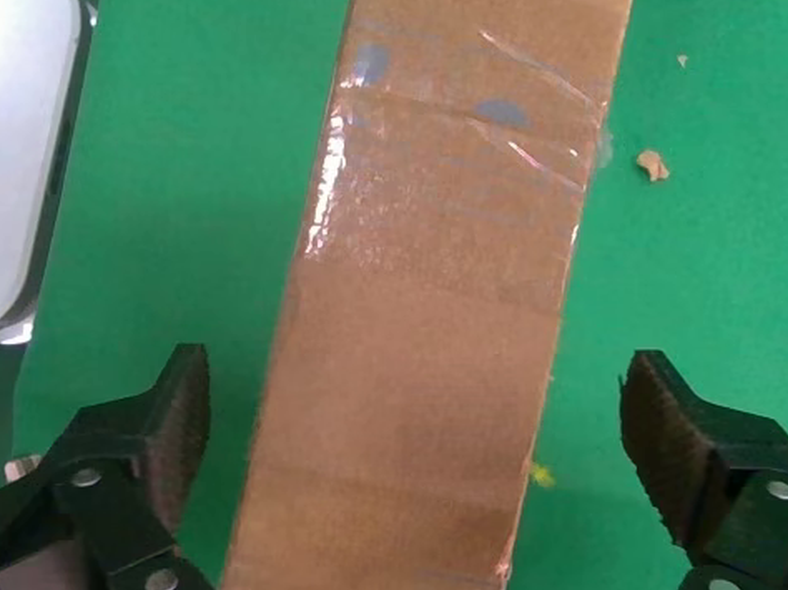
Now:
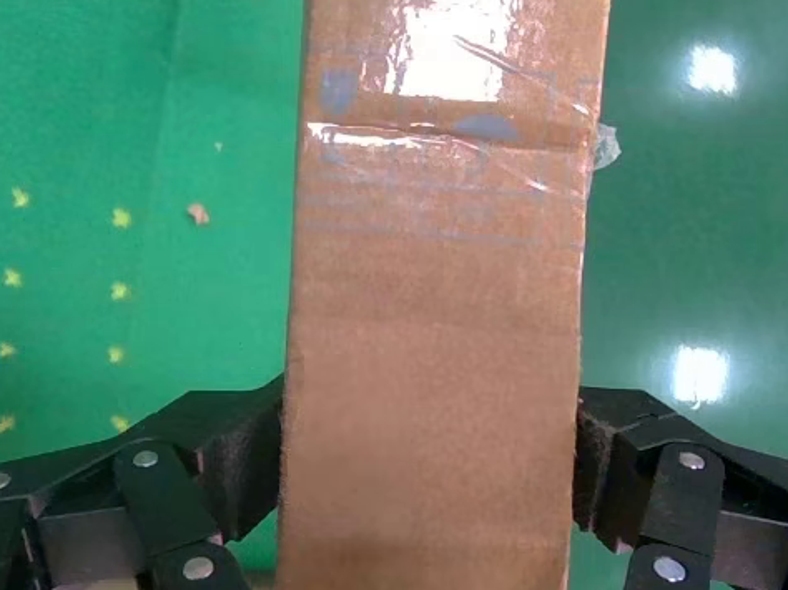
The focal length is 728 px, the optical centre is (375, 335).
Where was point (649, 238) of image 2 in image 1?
out of view
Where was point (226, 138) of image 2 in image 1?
[693, 48]
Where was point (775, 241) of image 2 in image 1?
out of view
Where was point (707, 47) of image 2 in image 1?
out of view
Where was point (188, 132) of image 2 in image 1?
[636, 42]
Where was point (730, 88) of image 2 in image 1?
out of view
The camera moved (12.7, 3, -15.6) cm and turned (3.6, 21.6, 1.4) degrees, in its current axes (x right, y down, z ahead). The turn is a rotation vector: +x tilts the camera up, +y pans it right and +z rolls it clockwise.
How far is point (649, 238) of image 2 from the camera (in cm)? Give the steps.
Match in image 1: out of view, so can't triangulate
Estimated depth ≈ 67.6 cm
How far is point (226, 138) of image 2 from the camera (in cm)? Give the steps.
Match in image 1: (693, 48)
Lens distortion: small
Without the rotation = (693, 48) rotated by (-3.6, -21.6, -1.4) degrees = (391, 117)
Parallax in x = 391 − 226 = 165 px
Pixels from centre = 391 − 375 = 16 px
Depth = (focal length × move right − pixels from centre × move ahead) ÷ parallax = (728 × 12.7 − 16 × (-15.6)) ÷ 165 = (9245.6 − (-249.6)) ÷ 165 = 9495.2 ÷ 165 = 57.5 cm
